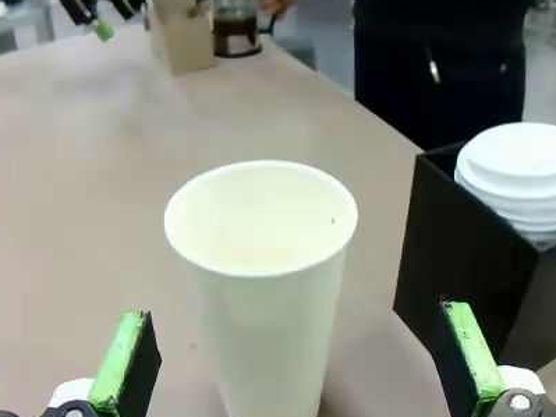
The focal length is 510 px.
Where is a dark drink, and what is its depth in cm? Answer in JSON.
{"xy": [236, 32], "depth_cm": 90.2}
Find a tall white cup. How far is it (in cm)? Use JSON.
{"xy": [261, 293], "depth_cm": 20.4}
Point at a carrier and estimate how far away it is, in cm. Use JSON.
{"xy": [179, 16], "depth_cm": 89.5}
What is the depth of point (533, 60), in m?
3.62
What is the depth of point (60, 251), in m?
0.46
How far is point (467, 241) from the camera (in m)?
0.28
